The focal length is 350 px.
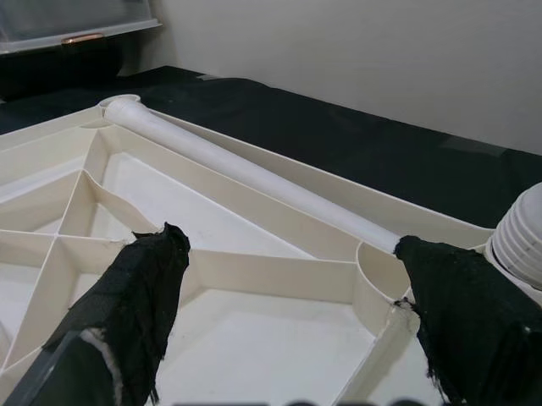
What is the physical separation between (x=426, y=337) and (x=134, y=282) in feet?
0.227

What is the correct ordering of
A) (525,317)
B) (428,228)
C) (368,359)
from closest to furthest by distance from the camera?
(525,317) < (368,359) < (428,228)

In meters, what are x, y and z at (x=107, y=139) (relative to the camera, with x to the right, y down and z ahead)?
(-0.177, -0.072, 0.369)

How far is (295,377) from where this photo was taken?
0.547ft

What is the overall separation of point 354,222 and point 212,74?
57.6 cm

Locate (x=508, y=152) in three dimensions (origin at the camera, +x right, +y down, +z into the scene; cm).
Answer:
(25.1, -5.8, 37.2)

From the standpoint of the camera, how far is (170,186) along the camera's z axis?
0.309 m

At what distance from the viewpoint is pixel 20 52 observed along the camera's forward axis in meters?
0.552

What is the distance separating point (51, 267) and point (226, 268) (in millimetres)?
105

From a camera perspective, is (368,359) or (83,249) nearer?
(368,359)

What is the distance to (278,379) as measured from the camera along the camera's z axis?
0.167 m

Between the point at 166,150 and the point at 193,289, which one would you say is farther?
the point at 166,150

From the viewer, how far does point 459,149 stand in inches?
14.85

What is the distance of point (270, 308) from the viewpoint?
0.201 m

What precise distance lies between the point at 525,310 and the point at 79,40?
705mm

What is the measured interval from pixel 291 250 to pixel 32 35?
608 millimetres

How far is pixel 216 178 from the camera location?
0.931ft

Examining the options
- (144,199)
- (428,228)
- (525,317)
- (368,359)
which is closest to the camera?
(525,317)

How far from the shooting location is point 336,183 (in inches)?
10.07

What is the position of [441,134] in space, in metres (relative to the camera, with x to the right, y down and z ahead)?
(0.196, -0.084, 0.408)

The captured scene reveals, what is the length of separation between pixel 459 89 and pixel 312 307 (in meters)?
0.347

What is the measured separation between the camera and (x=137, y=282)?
0.070 metres

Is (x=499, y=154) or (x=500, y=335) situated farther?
(x=499, y=154)
